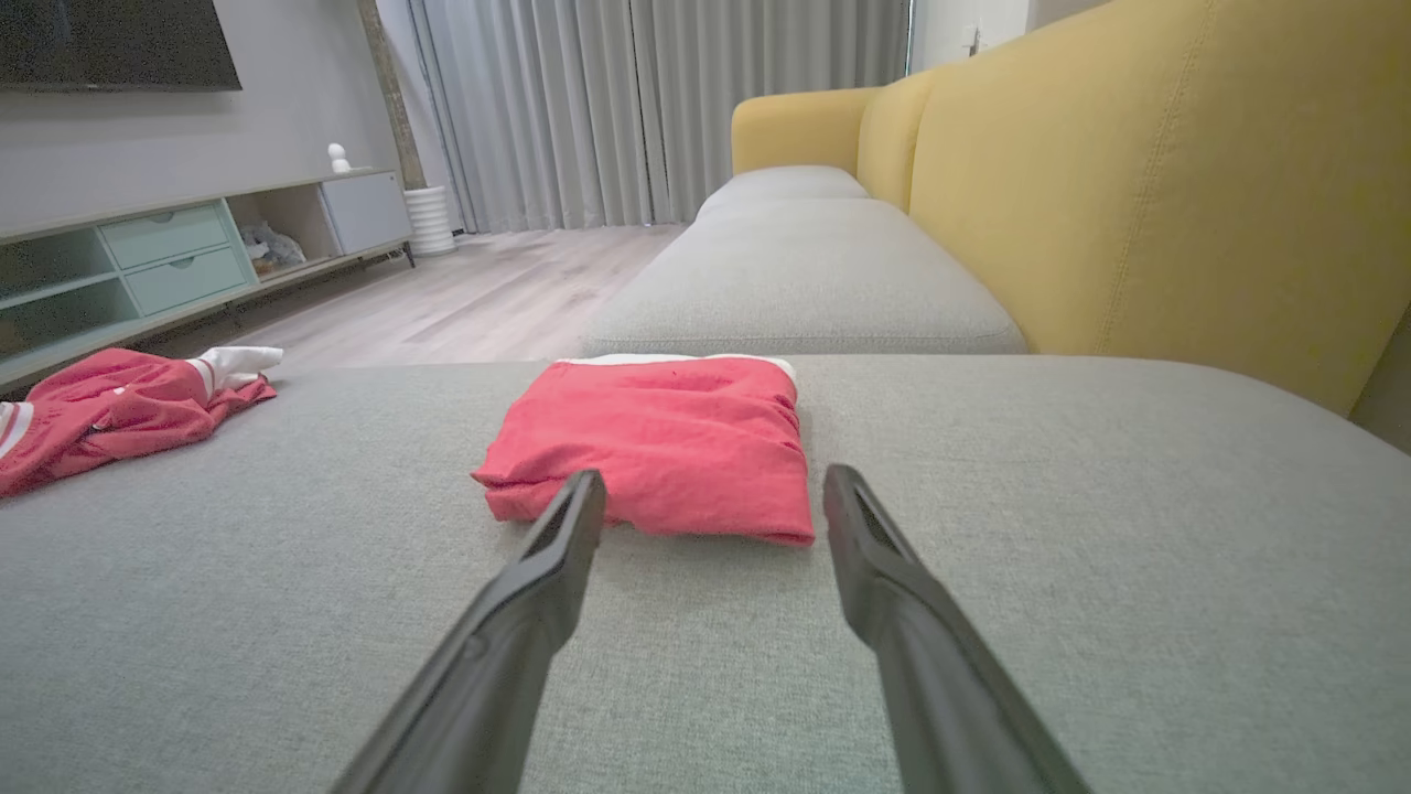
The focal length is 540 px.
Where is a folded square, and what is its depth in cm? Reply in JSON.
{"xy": [711, 485], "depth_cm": 23.4}
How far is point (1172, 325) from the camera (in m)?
0.526
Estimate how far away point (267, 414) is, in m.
0.434
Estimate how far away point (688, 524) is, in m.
0.229
